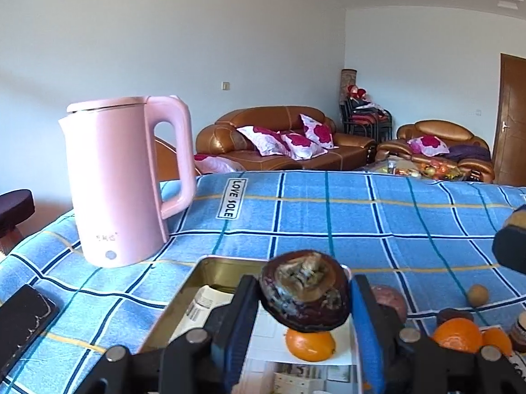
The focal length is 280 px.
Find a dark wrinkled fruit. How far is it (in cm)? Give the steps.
Location: (305, 286)
Edges: (263, 295), (348, 287)
Apparent size = √((348 - 263)² + (295 - 287)²) = 85 px
Physical size ≈ 3.5 cm
Depth = focal length × physical size / apparent size = 280 × 3.5 / 85 = 11.5 cm
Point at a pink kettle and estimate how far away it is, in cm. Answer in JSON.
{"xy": [120, 210], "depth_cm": 29.4}
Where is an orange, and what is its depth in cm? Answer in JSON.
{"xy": [456, 333], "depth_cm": 18.2}
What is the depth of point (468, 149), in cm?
307.3
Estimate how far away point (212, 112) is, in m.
2.523
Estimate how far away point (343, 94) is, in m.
4.211
